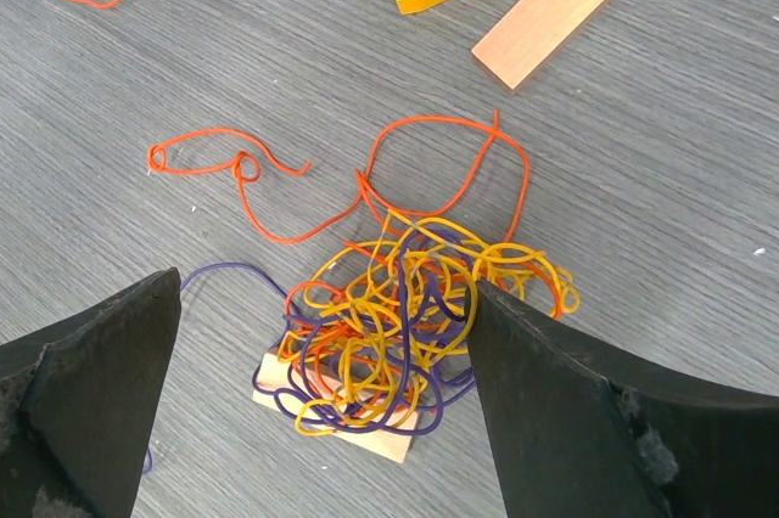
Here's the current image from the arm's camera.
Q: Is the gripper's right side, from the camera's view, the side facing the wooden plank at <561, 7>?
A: Yes.
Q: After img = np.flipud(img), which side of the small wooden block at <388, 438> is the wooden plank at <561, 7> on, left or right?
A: Right.
